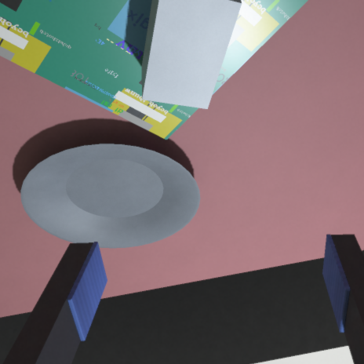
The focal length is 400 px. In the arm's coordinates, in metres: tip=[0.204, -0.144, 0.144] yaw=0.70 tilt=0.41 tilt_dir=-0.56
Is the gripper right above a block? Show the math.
Block: pixel (186, 49)
Spot straight below the gripper: (186, 56)
Gap right in the picture ≈ 0.000 m
Gap up in the picture ≈ 0.004 m
Picture right, in the arm's axes = (cos(yaw), sin(yaw)) = (cos(0.70), sin(0.70)) = (0.765, 0.644)
Picture up, in the arm's axes = (-sin(yaw), cos(yaw)) = (-0.644, 0.765)
Move = gap right * picture right + gap up * picture up = 0.000 * (0.765, 0.644) + 0.004 * (-0.644, 0.765) = (-0.003, 0.003) m
Target = tip + move = (0.204, -0.144) + (-0.003, 0.003) = (0.201, -0.141) m
Length of the move = sqrt((-0.003)^2 + 0.003^2) = 0.004 m
Lined up (within 0.02 m)? 0.004 < 0.02, so yes
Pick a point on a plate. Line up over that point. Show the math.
Plate: pixel (110, 195)
Spot straight below the gripper: (186, 56)
Gap right in the picture ≈ -0.095 m
Gap up in the picture ≈ -0.187 m
Picture right, in the arm's axes = (cos(yaw), sin(yaw)) = (cos(0.70), sin(0.70)) = (0.765, 0.644)
Picture up, in the arm's axes = (-sin(yaw), cos(yaw)) = (-0.644, 0.765)
Move = gap right * picture right + gap up * picture up = -0.095 * (0.765, 0.644) + (-0.187) * (-0.644, 0.765) = (0.048, -0.204) m
Target = tip + move = (0.204, -0.144) + (0.048, -0.204) = (0.252, -0.348) m
Length of the move = sqrt(0.048^2 + (-0.204)^2) = 0.210 m
Lined up before moving (within 0.02 m)? 0.210 >= 0.02, so no
